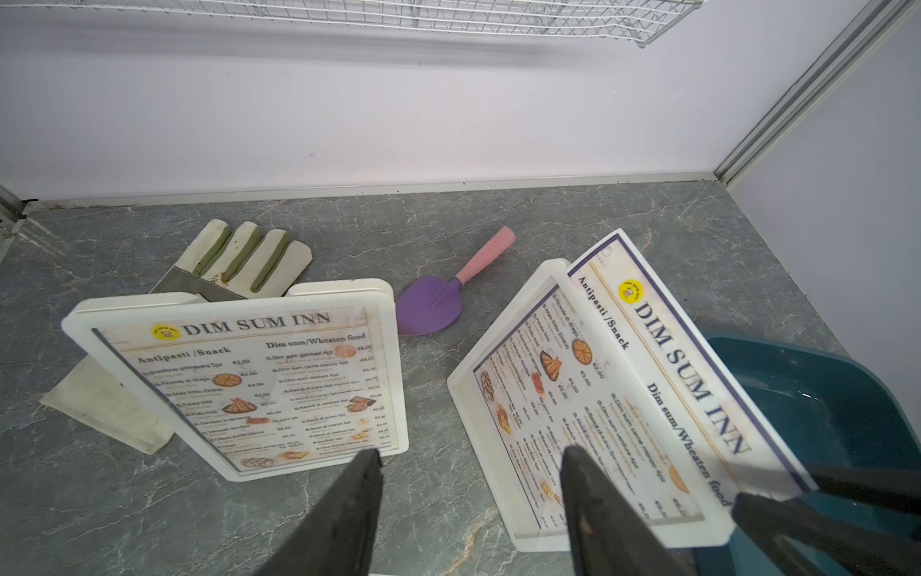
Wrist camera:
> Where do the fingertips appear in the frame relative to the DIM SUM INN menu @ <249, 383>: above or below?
Below.
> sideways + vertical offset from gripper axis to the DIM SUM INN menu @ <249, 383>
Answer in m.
0.147 m left; 0.069 m down.
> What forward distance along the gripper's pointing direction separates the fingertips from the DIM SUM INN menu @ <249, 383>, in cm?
10.7 cm.
